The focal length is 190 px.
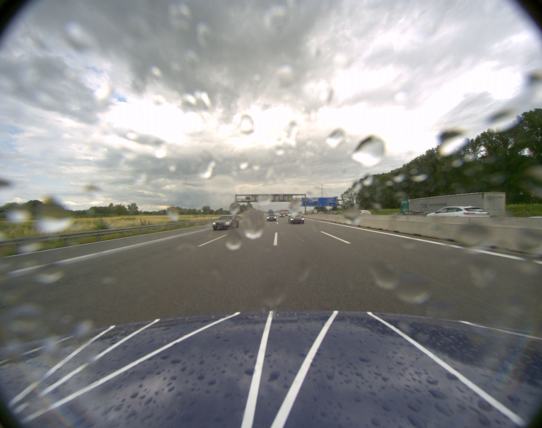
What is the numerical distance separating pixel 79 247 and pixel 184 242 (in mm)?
5859

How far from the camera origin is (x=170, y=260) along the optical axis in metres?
7.09

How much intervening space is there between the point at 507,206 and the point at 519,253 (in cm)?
2628

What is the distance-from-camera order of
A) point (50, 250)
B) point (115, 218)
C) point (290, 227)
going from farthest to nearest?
point (115, 218)
point (290, 227)
point (50, 250)

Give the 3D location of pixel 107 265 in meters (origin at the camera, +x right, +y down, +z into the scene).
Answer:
(-5.84, 1.74, 6.76)

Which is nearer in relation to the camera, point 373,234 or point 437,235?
point 437,235

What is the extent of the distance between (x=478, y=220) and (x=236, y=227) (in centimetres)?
2042

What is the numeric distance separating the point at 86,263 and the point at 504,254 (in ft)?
49.7

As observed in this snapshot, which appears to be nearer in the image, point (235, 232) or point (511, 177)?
point (235, 232)

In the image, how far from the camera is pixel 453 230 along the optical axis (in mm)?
8896

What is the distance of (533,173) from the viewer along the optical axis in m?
64.5

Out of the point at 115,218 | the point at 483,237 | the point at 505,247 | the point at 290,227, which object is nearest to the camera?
the point at 505,247

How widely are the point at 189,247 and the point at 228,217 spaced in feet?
36.4

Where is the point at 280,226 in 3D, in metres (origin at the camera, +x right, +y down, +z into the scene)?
(1.01, 1.22, 21.70)

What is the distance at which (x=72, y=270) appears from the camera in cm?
617

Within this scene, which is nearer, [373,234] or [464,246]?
[464,246]

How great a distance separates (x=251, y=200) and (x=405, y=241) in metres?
65.4

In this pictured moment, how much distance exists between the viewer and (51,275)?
18.8ft

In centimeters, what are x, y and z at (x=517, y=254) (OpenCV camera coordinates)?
(823, 130, 639)

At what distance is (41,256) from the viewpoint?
872 cm

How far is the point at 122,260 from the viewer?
753 centimetres

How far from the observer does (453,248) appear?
7.69 meters

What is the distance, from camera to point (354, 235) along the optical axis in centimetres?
1252
